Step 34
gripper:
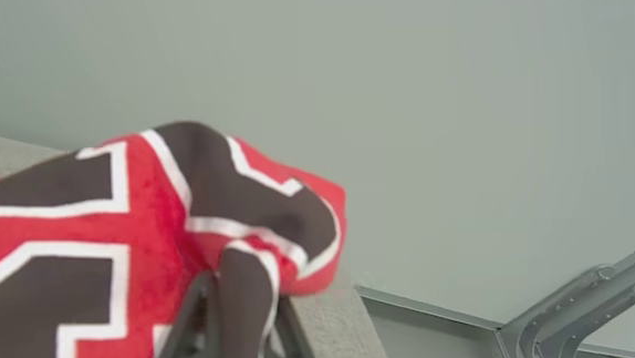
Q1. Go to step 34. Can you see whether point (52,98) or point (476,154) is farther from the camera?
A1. point (476,154)

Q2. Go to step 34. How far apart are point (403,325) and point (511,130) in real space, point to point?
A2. around 0.321 m

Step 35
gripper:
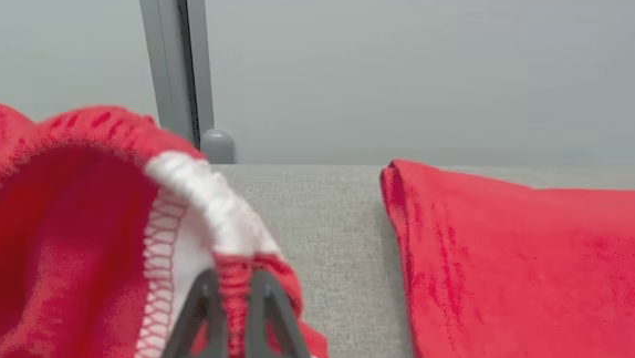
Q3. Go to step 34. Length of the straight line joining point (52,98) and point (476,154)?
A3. around 0.431 m

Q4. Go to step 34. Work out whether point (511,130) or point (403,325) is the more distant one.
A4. point (403,325)

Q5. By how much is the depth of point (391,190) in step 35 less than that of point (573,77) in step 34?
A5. 0.296 m

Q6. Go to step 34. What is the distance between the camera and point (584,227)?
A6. around 0.736 m

